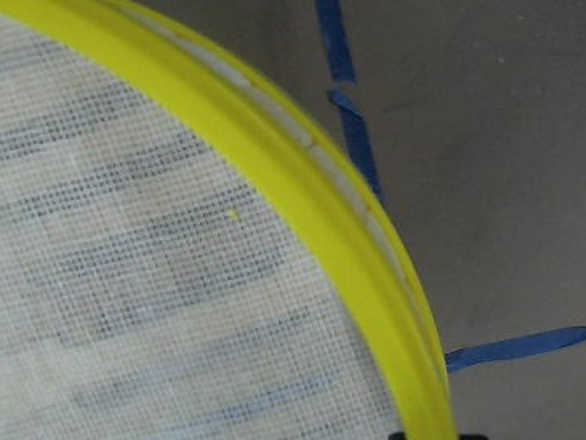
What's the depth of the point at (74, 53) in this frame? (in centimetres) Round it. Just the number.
15
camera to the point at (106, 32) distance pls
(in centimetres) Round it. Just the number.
9
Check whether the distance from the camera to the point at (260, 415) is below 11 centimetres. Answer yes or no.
No
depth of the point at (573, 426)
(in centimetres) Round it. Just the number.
33
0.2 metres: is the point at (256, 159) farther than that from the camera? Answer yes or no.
No
